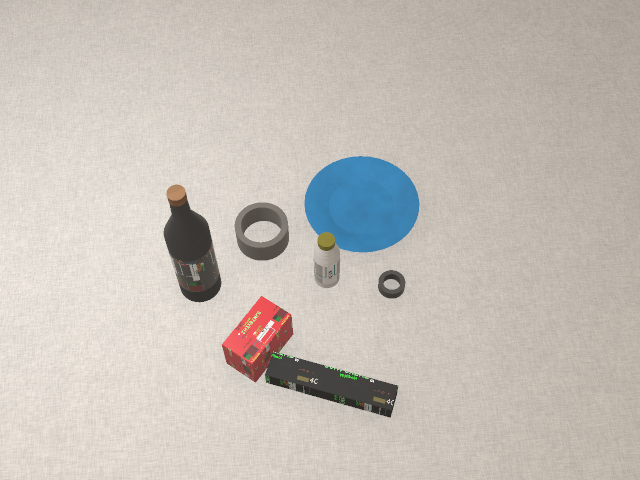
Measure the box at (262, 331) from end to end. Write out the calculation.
Real size ≈ 13.1 cm
Endpoints: (235, 368), (281, 308)
Size in the image = √((281 − 235)² + (368 − 308)²) = 76 px
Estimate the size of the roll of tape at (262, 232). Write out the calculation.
Real size ≈ 10.9 cm
Endpoints: (262, 202), (262, 260)
Size in the image = 260 − 202 = 58 px
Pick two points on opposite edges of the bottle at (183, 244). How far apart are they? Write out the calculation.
Real size ≈ 7.4 cm
Endpoints: (168, 248), (211, 237)
Size in the image = √((211 − 168)² + (248 − 237)²) = 44 px
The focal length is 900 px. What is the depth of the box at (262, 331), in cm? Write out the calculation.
Distance from the camera = focal length × real size ÷ size in the image = 900 × 13.1 ÷ 76 = 155.1 cm
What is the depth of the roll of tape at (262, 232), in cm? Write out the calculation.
Distance from the camera = focal length × real size ÷ size in the image = 900 × 10.9 ÷ 58 = 169.1 cm
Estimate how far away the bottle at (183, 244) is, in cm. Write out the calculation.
Distance from the camera = focal length × real size ÷ size in the image = 900 × 7.4 ÷ 44 = 151.4 cm
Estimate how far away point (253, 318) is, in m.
1.53
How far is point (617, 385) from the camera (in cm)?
154.6
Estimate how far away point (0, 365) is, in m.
1.58
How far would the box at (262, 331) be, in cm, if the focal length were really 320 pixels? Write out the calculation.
Distance from the camera = focal length × real size ÷ size in the image = 320 × 13.1 ÷ 76 = 55.2 cm
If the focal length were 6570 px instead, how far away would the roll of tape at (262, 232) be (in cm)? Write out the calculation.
Distance from the camera = focal length × real size ÷ size in the image = 6570 × 10.9 ÷ 58 = 1234.7 cm
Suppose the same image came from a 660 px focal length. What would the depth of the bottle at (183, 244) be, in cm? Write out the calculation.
Distance from the camera = focal length × real size ÷ size in the image = 660 × 7.4 ÷ 44 = 111.0 cm
